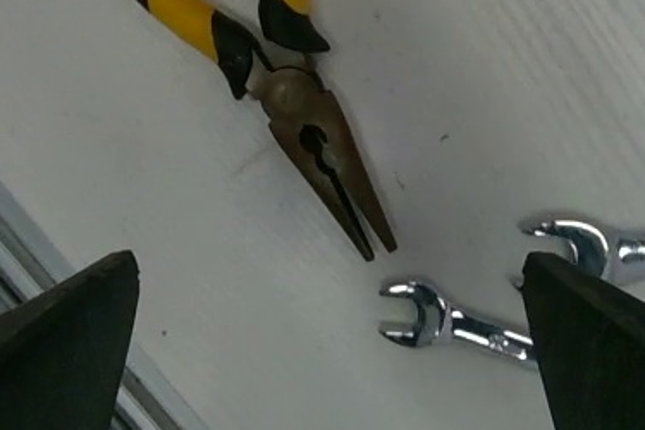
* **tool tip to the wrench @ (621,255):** 12 centimeters
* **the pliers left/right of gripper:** left
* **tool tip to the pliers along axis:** 8 centimeters
